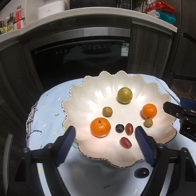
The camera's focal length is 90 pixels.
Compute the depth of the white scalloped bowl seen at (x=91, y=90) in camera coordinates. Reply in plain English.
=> The camera sees the white scalloped bowl seen at (x=91, y=90) at a depth of 28.4 centimeters.
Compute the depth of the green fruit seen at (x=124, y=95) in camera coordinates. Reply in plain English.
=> The camera sees the green fruit seen at (x=124, y=95) at a depth of 25.5 centimeters.
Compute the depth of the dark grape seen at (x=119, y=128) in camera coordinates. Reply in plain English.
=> The camera sees the dark grape seen at (x=119, y=128) at a depth of 20.3 centimeters.
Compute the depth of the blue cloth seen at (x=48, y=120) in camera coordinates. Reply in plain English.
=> The camera sees the blue cloth seen at (x=48, y=120) at a depth of 24.3 centimeters.
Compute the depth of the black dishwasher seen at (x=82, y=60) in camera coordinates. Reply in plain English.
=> The camera sees the black dishwasher seen at (x=82, y=60) at a depth of 49.8 centimeters.
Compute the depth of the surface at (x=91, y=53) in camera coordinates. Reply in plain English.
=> The camera sees the surface at (x=91, y=53) at a depth of 47.4 centimeters.
